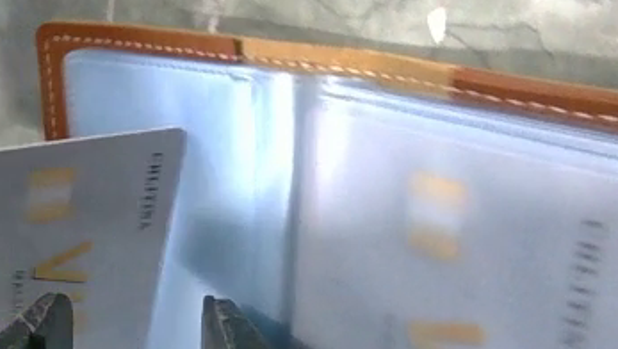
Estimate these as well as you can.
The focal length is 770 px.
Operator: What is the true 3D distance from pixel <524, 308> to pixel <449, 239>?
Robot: 0.013m
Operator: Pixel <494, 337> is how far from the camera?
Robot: 0.110m
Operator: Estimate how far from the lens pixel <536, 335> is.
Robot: 0.106m
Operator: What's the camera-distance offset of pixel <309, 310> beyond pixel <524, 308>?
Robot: 0.026m
